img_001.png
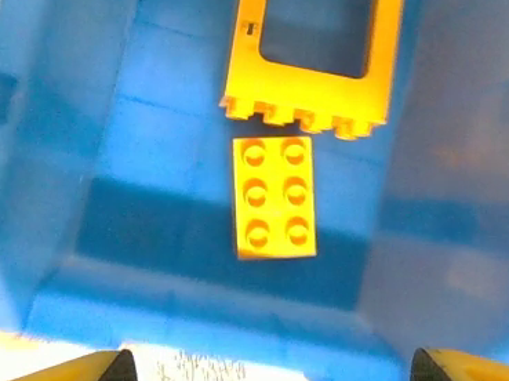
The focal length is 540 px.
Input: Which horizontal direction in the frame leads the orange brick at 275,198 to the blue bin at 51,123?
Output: left
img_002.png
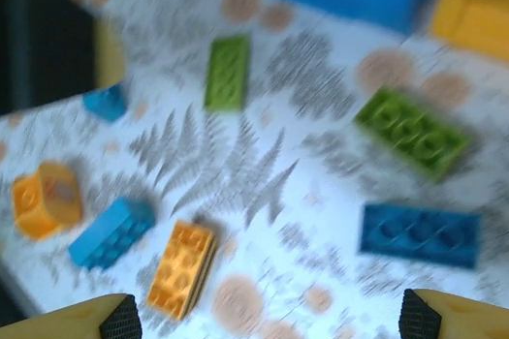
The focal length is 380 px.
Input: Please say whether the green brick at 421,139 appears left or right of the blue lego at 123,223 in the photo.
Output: right
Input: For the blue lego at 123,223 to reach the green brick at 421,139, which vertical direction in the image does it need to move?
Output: up
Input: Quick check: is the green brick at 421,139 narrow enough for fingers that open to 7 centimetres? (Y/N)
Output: Y
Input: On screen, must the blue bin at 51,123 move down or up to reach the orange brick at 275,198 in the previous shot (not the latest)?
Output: down
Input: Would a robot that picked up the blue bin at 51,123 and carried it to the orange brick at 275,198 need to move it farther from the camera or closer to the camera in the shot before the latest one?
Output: farther
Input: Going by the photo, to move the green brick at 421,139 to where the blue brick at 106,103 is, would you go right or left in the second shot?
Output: left
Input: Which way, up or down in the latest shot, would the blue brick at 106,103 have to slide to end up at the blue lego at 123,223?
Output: down
